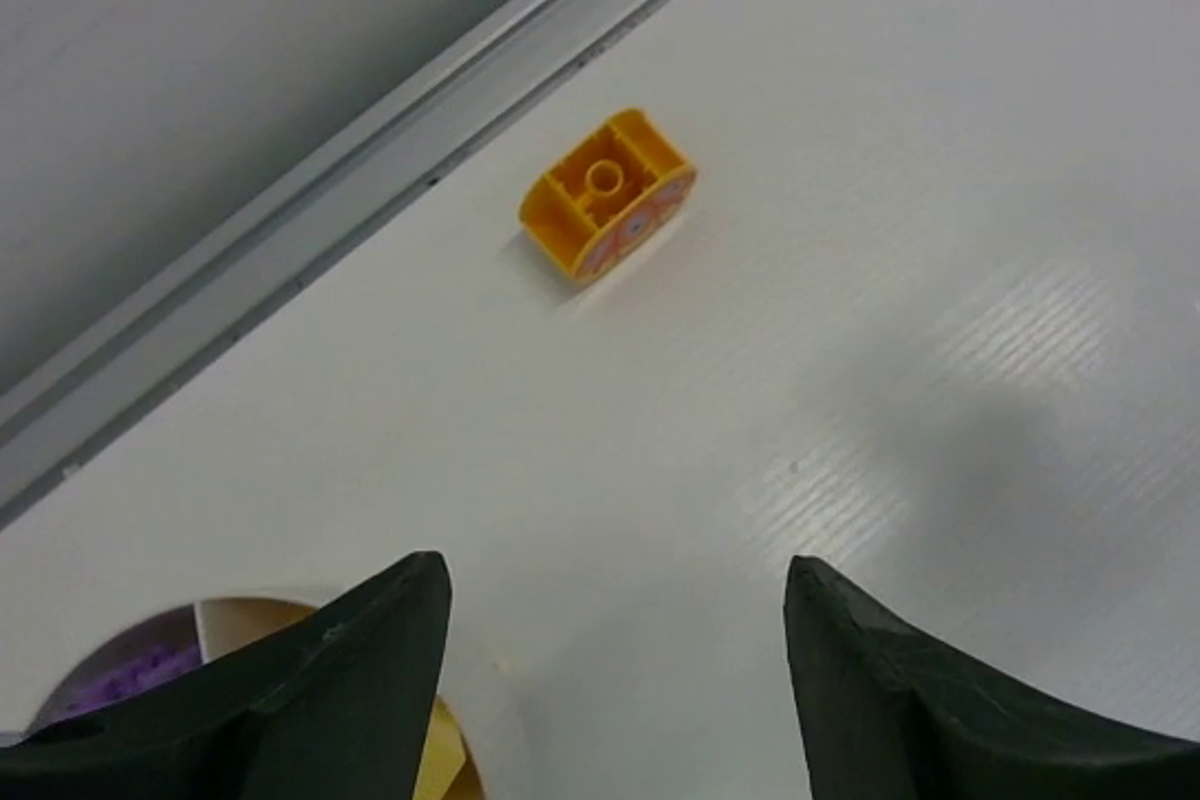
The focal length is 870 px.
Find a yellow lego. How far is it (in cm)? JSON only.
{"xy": [623, 184], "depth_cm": 31.3}
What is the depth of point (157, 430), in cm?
35.1
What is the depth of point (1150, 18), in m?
0.347
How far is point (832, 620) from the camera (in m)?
0.113
